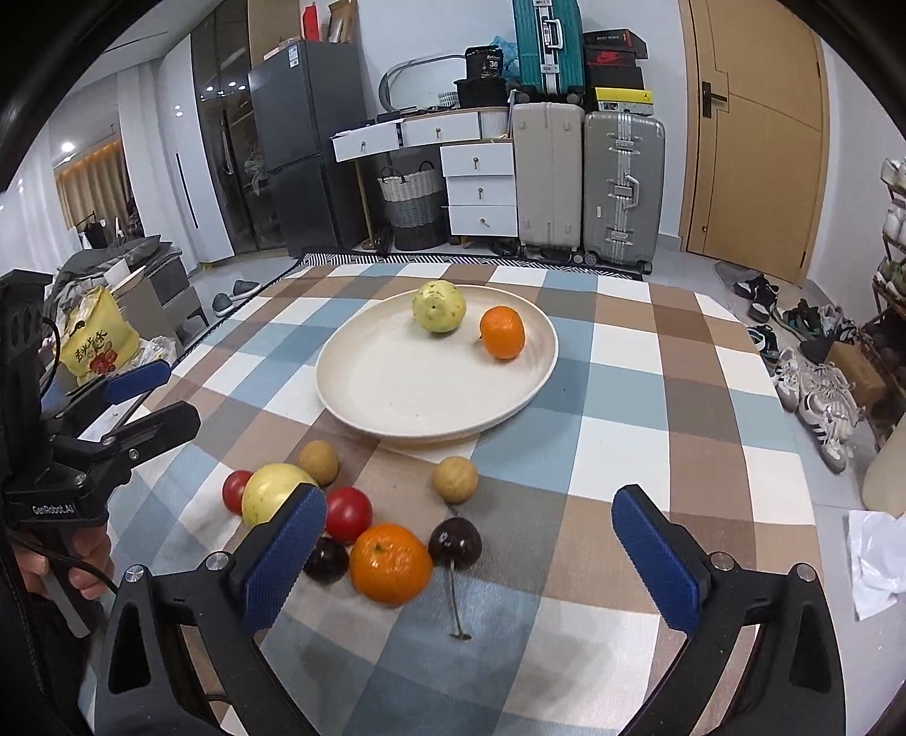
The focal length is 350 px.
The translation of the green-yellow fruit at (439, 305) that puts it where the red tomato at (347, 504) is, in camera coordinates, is 0.042 m left, 0.145 m down and 0.128 m back.
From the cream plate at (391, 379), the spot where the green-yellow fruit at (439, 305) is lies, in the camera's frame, 0.040 m right, 0.069 m up and 0.014 m forward.
